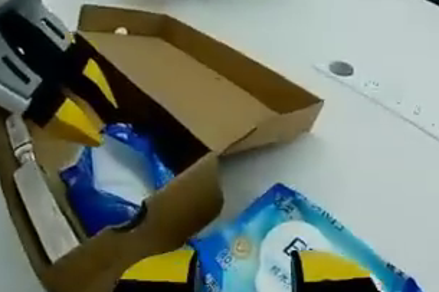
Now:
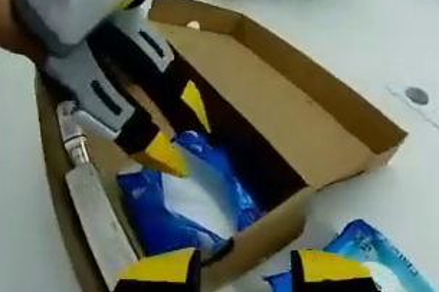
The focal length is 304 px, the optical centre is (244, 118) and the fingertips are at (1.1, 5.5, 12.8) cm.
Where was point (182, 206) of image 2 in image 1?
[111, 186]
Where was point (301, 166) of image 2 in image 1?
[205, 135]
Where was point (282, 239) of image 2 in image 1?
[196, 203]
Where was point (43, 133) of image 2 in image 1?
out of view
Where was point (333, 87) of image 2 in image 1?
[238, 61]
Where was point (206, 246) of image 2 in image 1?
[131, 217]
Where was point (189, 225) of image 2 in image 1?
[118, 201]
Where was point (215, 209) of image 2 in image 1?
[140, 186]
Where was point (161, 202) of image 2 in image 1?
[92, 184]
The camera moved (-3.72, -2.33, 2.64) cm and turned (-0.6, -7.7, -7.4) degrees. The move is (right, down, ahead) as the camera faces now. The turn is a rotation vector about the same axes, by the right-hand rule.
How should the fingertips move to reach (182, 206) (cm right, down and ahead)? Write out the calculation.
In image 1: (111, 186)
Lens distortion: noticeable, but triangulation still works here
With the camera's turn undone = (111, 186) rotated by (0.6, 7.7, 7.4) degrees = (150, 165)
Shift in y = 165 - 206 = -41 px
Pixels from centre = 165 - 118 = 47 px
Depth = (focal length * move down - pixels from centre * move ahead) / shift = (304 * (-2.33) - 47 * 2.64) / (-41) = (-708.32 - 124.08) / (-41) = -832.4 / (-41) = 20.3 cm
Right of the camera: about -4.3 cm
Down from the camera: about 6.1 cm
Offset = (right, down, depth) - fingertips = (-4.3, 6.1, 20.3) - (1.1, 5.5, 12.8) = (-5.4, 0.6, 7.5) cm
Between the fingers? no
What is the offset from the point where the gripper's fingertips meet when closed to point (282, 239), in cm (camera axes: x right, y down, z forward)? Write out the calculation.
In image 1: (196, 203)
Lens distortion: too large to triangulate
Estimated depth: about 21.4 cm
Right of the camera: about 2.9 cm
Down from the camera: about 9.1 cm
Offset = (right, down, depth) - fingertips = (2.9, 9.1, 21.4) - (1.1, 5.5, 12.8) = (1.8, 3.6, 8.6) cm
Between the fingers? no
